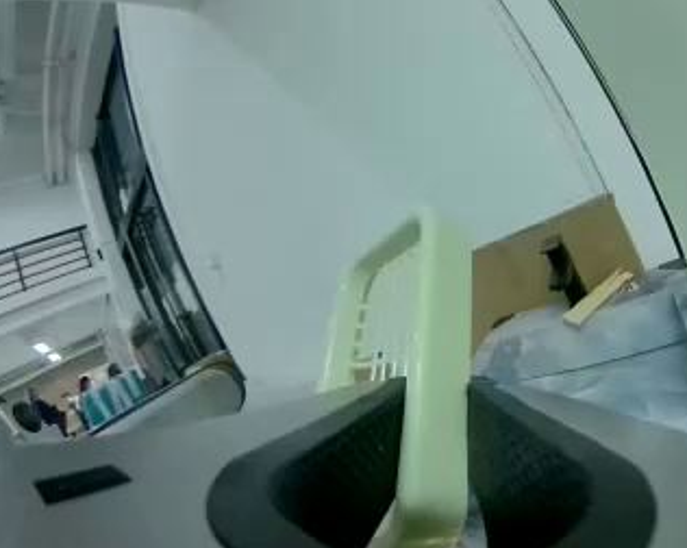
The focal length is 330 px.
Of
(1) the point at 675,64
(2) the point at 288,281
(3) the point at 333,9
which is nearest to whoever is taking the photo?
(1) the point at 675,64

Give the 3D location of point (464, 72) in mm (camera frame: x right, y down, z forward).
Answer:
(292, -521, 705)

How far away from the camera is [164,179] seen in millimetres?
2134

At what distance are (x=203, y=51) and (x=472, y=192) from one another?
155.0 cm

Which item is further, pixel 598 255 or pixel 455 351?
pixel 598 255

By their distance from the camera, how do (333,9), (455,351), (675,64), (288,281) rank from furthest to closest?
(288,281) → (333,9) → (675,64) → (455,351)

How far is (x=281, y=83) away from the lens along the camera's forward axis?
1.15 meters

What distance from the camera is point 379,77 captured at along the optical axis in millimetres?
871

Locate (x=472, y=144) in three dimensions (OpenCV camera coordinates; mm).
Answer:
(328, -336, 762)

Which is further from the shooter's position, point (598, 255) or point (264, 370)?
point (264, 370)

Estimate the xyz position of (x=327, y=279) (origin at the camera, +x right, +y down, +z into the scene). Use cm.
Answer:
(-6.4, 2.2, 132.0)

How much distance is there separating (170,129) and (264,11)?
3.547 feet

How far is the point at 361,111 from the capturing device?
955 mm

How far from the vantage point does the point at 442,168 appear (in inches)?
33.25

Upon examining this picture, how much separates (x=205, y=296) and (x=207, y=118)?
1.11 m

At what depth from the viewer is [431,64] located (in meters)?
0.75

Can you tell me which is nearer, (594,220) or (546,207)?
(594,220)

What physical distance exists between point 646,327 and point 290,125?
126.6 cm

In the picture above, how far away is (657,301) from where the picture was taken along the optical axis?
0.45 metres

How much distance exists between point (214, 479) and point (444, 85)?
3.019 ft

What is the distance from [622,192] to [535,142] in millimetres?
244

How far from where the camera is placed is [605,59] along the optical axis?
57.2 centimetres

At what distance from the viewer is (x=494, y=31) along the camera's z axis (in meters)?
0.61
